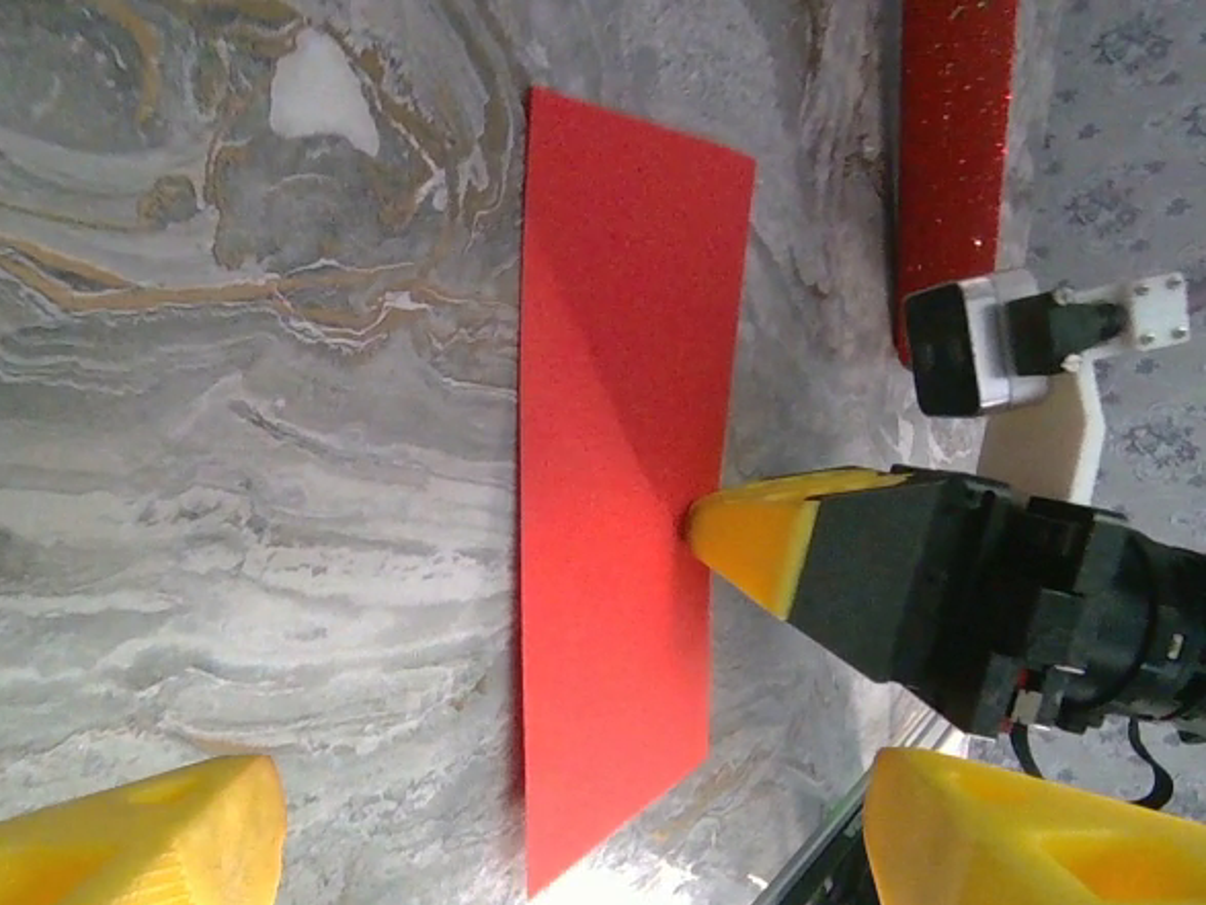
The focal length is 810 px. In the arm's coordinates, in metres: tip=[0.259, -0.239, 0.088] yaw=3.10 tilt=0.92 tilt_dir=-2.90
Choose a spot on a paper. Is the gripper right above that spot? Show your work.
Paper: pixel (612, 411)
Where the gripper would land: (233, 638)
Gap right in the image ~ 0.108 m
Gap up in the image ~ 0.030 m
Image right, in the arm's axes = (cos(yaw), sin(yaw)) = (cos(3.10), sin(3.10)) = (-0.999, 0.042)
Image up, in the arm's axes = (-sin(yaw), cos(yaw)) = (-0.042, -0.999)
Move = gap right * image right + gap up * image up = 0.108 * (-0.999, 0.042) + 0.030 * (-0.042, -0.999) = (-0.109, -0.025) m
Target = tip + move = (0.259, -0.239) + (-0.109, -0.025) = (0.150, -0.264) m
Distance to move = sqrt((-0.109)**2 + (-0.025)**2) = 0.112 m
Lined up (within 0.02 m)? 0.112 >= 0.02, so no
